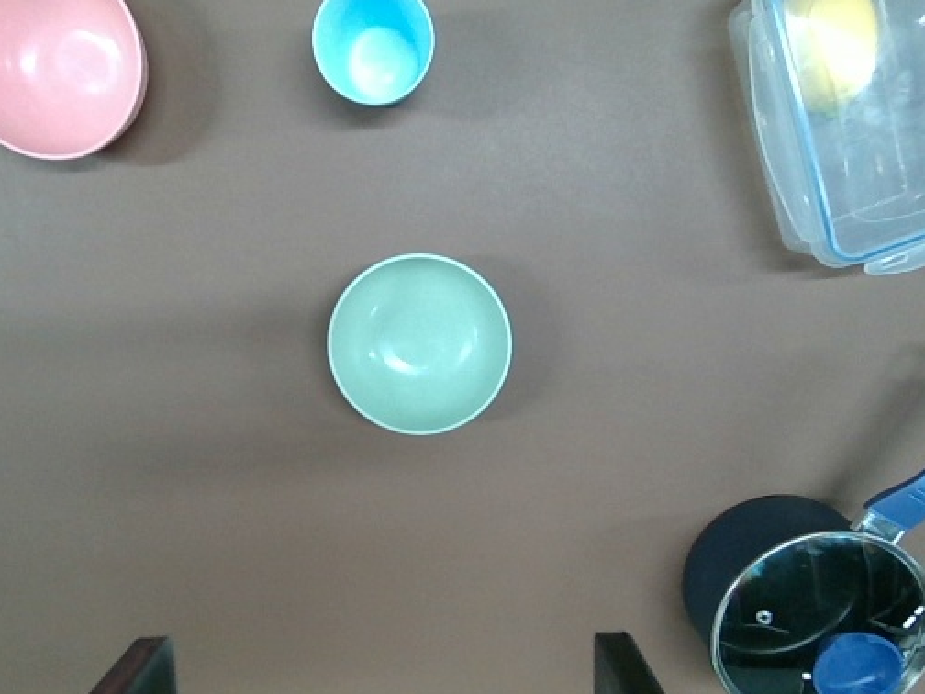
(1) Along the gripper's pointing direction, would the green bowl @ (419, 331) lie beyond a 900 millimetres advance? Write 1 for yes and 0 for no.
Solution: 0
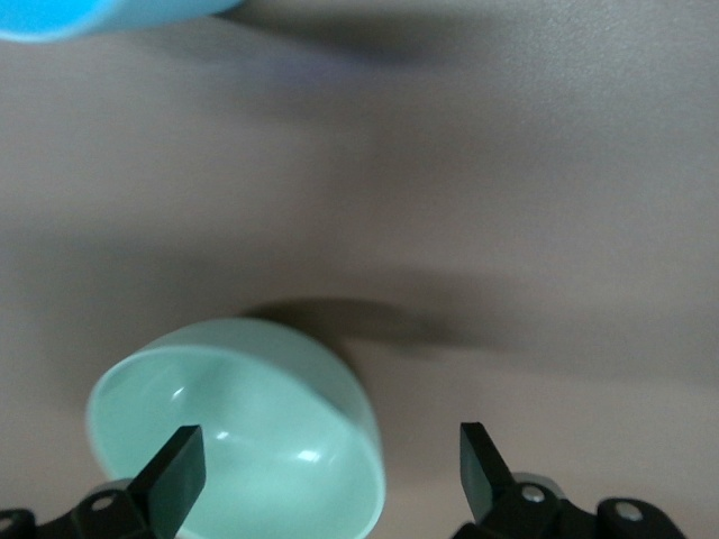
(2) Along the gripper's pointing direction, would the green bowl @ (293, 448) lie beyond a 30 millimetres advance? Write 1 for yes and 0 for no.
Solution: 1
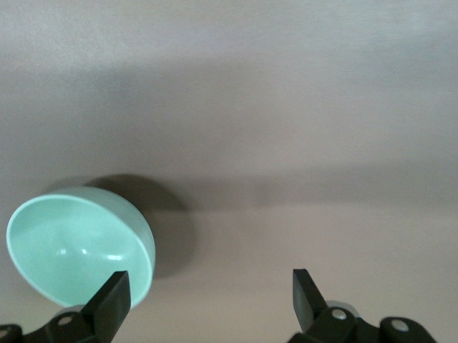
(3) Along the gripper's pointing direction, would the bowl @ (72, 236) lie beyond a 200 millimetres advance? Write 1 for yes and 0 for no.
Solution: 0
